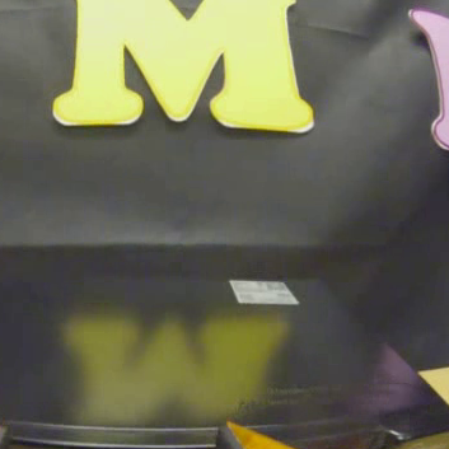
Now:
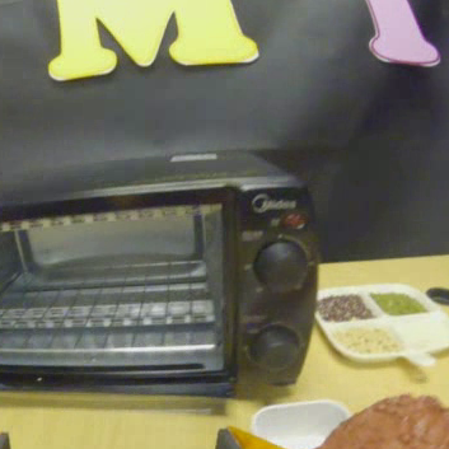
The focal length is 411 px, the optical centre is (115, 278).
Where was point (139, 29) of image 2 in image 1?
[176, 70]
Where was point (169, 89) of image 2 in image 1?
[200, 155]
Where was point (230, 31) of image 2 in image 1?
[286, 89]
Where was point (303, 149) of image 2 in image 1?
[344, 248]
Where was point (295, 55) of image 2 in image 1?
[353, 130]
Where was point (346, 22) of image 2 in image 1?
[413, 96]
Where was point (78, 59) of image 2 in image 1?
[93, 99]
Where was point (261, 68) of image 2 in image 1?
[313, 141]
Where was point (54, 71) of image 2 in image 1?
[59, 111]
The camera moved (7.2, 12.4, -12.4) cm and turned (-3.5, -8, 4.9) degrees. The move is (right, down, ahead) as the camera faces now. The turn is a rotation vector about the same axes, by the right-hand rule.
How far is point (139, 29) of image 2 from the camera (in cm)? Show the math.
Match in image 1: (176, 70)
Lens distortion: too large to triangulate
Depth by eye ≈ 53.5 cm
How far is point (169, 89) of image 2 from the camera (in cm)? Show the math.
Match in image 1: (200, 155)
Lens distortion: too large to triangulate
Depth by eye ≈ 56.8 cm
